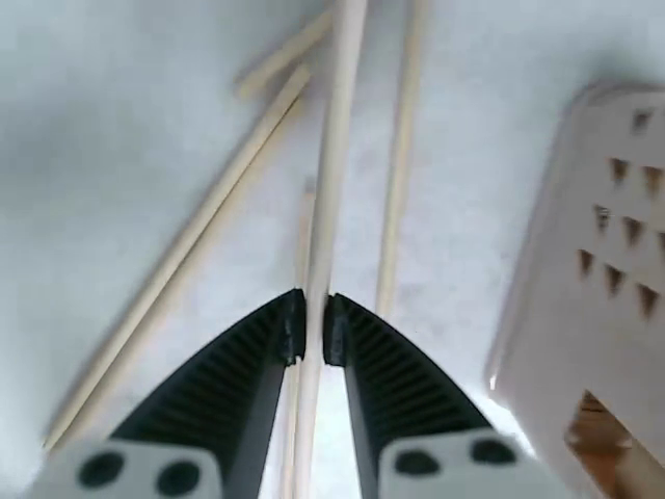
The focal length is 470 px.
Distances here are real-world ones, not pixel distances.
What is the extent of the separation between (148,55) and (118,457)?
0.132 meters

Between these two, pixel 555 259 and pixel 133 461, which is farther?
pixel 555 259

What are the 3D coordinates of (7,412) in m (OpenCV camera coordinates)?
(-0.143, 0.069, 0.198)

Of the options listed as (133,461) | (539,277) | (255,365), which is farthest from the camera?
(539,277)

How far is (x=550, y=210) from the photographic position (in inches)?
7.11

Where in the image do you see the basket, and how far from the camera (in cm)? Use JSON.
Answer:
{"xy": [582, 260], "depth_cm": 15.9}

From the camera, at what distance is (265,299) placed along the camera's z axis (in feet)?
0.623

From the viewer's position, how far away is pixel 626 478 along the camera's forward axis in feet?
0.428

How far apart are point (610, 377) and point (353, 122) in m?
0.117

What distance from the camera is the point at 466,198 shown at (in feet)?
0.595

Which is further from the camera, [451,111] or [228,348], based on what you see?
[451,111]

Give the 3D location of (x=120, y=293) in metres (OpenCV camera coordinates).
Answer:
(-0.088, 0.017, 0.185)

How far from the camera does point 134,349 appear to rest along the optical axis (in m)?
0.193

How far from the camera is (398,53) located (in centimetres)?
16.3

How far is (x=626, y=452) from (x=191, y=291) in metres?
0.155

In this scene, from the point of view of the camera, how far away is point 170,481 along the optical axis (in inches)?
2.80

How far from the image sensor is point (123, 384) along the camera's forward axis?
19.7cm

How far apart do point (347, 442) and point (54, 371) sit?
128mm
